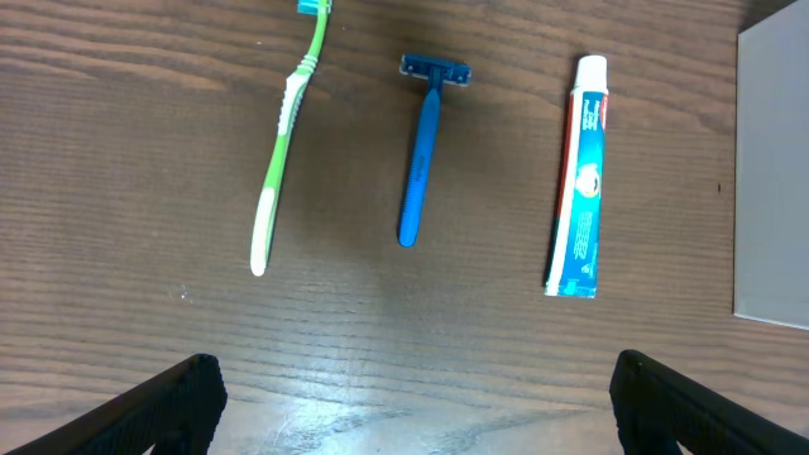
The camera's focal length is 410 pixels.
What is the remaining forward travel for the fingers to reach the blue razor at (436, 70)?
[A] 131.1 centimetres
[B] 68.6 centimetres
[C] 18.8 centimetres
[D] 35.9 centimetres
C
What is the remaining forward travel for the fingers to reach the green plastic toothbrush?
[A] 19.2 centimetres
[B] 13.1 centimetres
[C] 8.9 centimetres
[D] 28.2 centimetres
B
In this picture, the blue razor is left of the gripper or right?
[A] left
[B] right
B
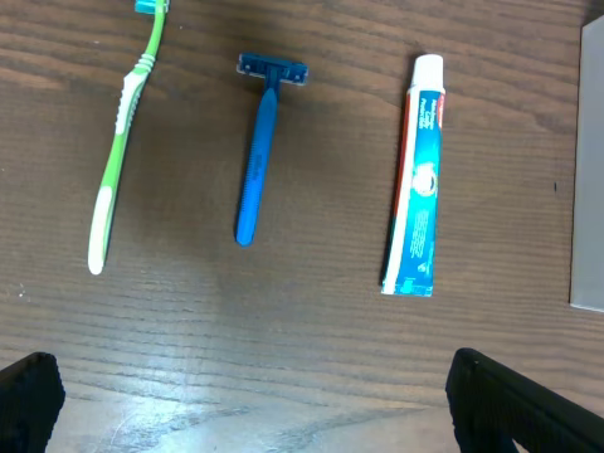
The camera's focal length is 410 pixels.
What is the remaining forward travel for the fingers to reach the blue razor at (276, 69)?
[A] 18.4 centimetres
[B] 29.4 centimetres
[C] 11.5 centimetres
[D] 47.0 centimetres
A
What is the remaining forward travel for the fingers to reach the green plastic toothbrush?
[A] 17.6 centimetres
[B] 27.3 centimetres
A
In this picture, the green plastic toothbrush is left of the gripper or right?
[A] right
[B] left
B
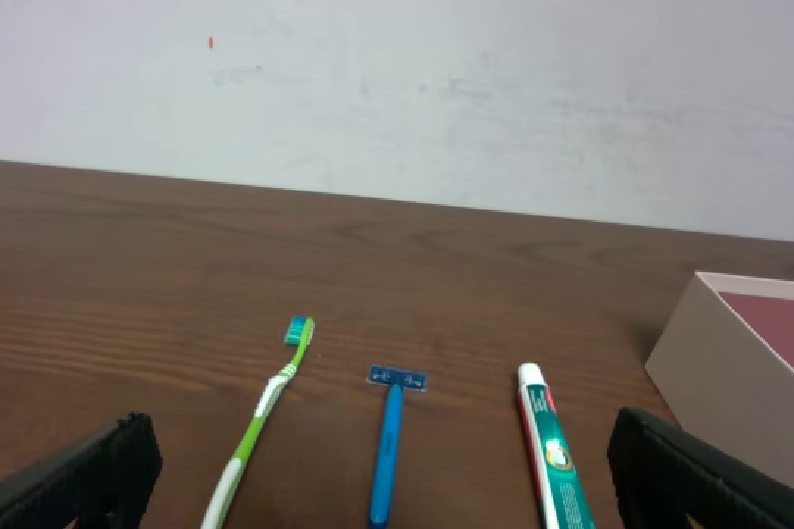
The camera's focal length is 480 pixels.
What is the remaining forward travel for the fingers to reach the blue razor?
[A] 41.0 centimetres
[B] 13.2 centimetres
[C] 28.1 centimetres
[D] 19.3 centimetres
D
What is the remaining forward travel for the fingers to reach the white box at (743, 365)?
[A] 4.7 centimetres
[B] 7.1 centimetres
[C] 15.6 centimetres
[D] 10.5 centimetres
C
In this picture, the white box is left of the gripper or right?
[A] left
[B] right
B
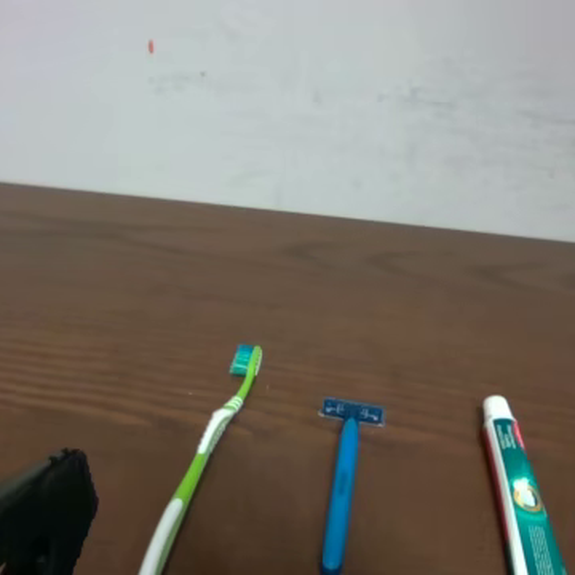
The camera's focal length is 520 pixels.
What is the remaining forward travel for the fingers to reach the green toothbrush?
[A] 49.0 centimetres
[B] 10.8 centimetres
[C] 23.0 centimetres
C
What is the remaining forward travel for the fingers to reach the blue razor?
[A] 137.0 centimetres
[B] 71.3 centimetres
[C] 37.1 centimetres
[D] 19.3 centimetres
D
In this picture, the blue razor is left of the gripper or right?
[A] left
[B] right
B
